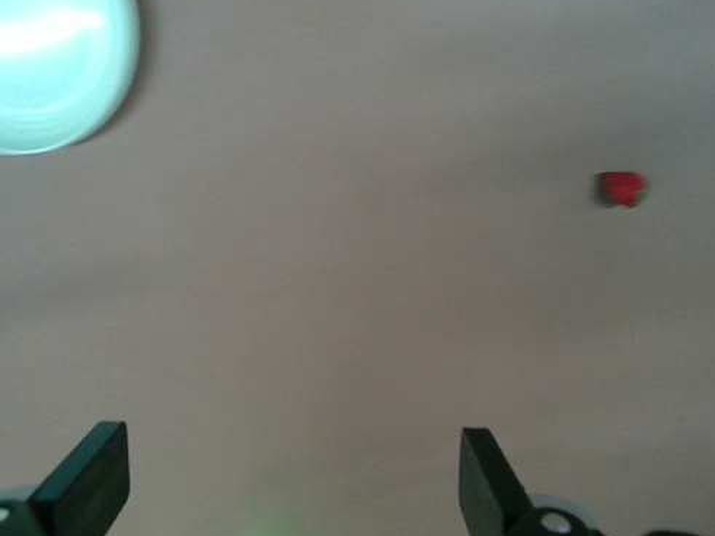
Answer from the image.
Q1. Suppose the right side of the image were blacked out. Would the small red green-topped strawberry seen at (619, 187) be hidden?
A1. yes

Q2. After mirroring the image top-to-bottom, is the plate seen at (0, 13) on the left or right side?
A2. left

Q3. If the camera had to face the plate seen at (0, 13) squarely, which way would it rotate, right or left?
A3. left

